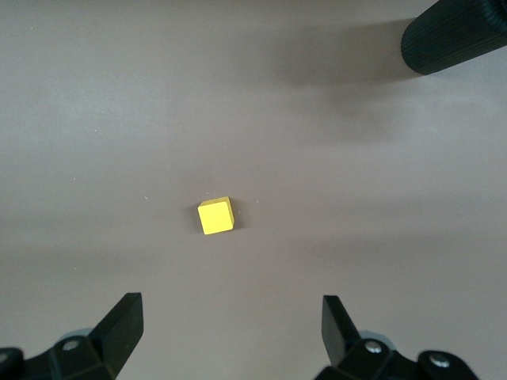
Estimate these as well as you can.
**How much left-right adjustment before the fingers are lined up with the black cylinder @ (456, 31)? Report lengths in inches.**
right by 10.4 in

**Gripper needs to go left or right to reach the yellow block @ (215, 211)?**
left

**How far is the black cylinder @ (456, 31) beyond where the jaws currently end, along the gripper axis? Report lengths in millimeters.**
239 mm

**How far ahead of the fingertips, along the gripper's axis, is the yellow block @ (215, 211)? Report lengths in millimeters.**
343 mm

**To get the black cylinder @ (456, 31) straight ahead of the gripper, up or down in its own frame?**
up

